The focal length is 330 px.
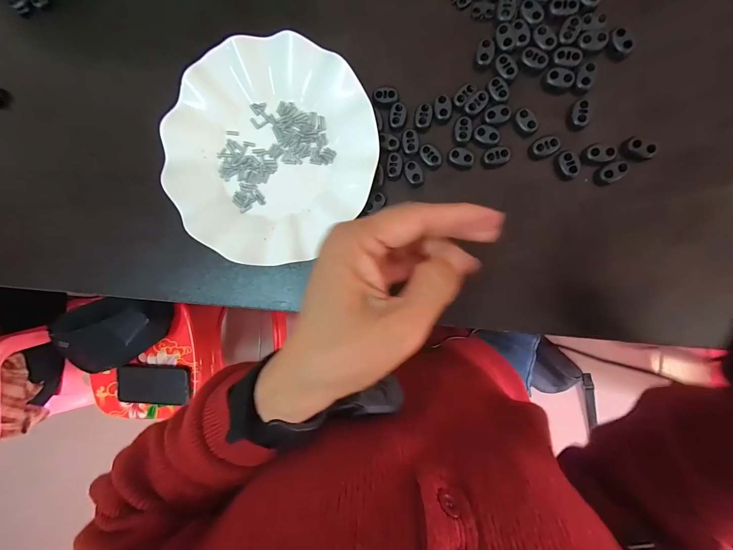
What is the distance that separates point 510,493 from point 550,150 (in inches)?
9.31

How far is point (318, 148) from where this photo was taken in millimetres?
281

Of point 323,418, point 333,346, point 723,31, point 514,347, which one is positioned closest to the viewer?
point 333,346

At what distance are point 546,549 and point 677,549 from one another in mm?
108

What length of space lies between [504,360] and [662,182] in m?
0.267

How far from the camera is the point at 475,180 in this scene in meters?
0.275

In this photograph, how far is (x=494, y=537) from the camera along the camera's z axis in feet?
0.502

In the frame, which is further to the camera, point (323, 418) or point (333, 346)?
point (323, 418)

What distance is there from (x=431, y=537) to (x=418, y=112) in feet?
0.909

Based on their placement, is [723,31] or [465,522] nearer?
[465,522]

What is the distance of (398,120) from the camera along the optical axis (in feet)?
0.882

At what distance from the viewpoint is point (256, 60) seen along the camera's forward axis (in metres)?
0.271

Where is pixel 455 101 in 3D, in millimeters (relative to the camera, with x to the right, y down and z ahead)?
(71, -140, 262)

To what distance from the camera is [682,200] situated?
24.8 centimetres

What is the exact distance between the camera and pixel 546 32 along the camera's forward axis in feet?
0.814

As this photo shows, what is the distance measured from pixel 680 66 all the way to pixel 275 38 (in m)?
0.306

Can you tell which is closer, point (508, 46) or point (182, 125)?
point (508, 46)

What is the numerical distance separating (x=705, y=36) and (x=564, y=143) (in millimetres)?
113

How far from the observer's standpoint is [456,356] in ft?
1.125

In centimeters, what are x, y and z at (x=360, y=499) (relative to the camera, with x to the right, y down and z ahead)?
(-0.3, 10.7, 15.6)

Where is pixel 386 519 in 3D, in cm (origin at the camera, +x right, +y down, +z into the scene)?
(0.9, 11.3, 15.0)

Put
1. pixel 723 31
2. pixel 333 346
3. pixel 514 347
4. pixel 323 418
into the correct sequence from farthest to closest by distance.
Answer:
pixel 514 347, pixel 723 31, pixel 323 418, pixel 333 346

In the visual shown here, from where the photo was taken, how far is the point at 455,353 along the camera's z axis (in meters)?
0.350
